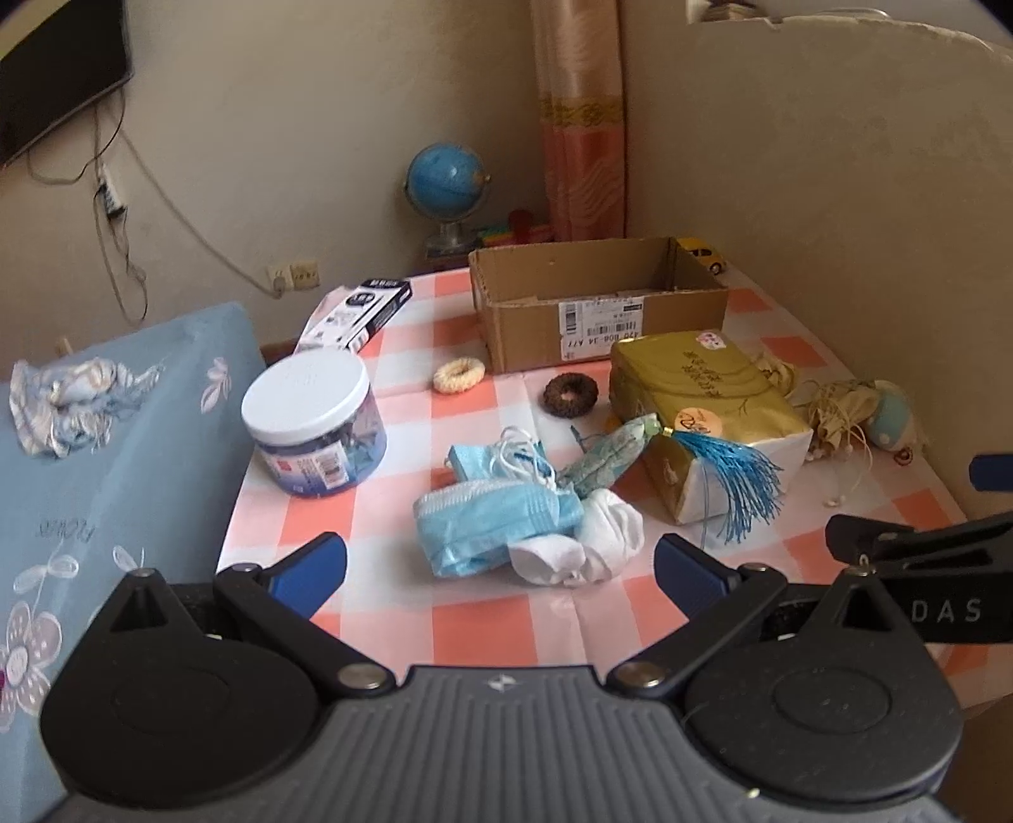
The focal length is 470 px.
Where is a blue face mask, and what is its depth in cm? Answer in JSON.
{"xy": [466, 524], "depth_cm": 23.8}
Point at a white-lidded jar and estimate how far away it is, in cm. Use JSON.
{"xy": [311, 415], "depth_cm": 28.9}
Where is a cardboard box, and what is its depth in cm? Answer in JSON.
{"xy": [550, 304], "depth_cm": 37.0}
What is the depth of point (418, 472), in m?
0.337
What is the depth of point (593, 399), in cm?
36.6
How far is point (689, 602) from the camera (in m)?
0.106
